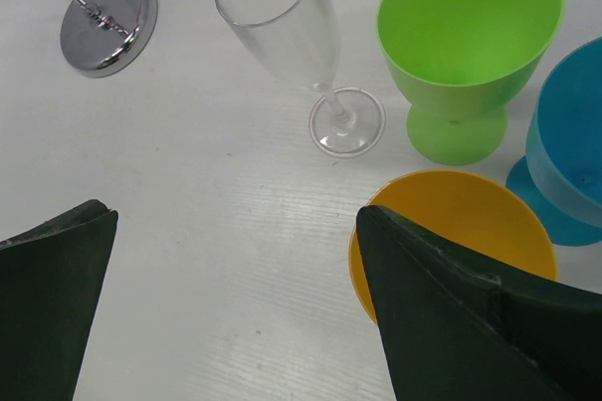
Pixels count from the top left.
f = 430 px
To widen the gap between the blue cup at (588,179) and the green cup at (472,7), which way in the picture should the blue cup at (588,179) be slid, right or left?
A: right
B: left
A
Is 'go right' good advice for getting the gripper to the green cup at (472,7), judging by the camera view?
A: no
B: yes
B
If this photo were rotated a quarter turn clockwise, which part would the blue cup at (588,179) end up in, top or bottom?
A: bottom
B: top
A
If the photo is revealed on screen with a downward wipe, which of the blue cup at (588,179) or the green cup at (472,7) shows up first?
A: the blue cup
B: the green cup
B
